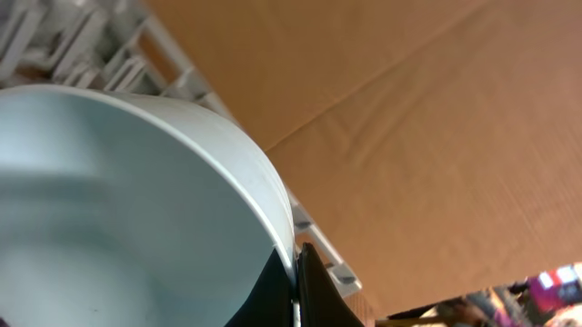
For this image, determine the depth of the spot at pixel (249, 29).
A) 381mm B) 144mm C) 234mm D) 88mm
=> A
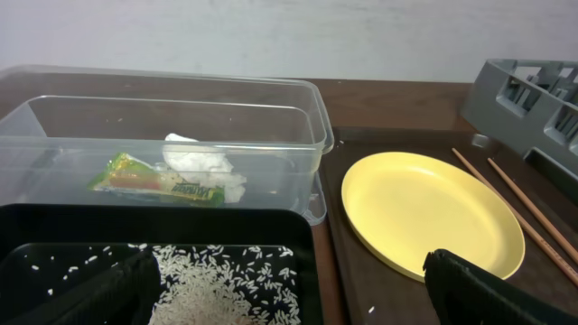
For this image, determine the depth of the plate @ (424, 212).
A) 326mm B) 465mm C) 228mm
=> A
